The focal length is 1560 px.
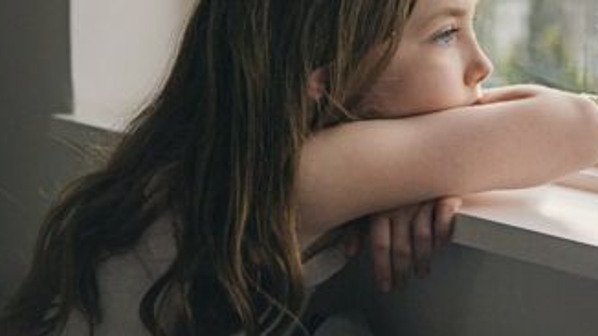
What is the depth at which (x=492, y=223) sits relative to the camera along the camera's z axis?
1.14 metres

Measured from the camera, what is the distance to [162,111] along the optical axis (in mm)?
1304

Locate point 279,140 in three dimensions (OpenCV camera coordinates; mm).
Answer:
(-15, -21, 1200)

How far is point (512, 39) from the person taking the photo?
4.86 ft

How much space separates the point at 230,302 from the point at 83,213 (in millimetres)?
164

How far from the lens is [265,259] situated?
1.18 m

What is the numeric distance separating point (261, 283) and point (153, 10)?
752mm

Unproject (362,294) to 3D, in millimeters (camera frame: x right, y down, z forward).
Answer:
(56, 111, 1372)

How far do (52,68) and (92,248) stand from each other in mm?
668

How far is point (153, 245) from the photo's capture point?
126cm

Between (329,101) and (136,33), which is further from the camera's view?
(136,33)

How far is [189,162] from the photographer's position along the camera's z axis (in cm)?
125

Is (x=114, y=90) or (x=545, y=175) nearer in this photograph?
(x=545, y=175)

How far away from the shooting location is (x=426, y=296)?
4.21ft

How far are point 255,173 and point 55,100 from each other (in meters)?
0.76

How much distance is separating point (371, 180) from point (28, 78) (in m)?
0.88

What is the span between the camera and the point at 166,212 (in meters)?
1.26

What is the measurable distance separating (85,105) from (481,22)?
1.84 ft

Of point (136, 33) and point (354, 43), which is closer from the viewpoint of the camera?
point (354, 43)

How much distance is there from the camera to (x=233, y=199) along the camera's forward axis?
1.19 metres

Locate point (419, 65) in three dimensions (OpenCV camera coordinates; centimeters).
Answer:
(10, -8, 125)
